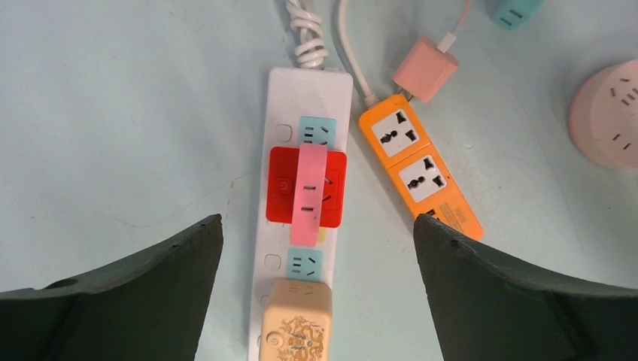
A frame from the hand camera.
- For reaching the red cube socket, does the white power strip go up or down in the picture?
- down
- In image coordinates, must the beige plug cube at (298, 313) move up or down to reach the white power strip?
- up
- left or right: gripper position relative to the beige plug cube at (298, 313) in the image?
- right
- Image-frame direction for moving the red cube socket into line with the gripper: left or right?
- right
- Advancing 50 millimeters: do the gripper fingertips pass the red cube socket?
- no
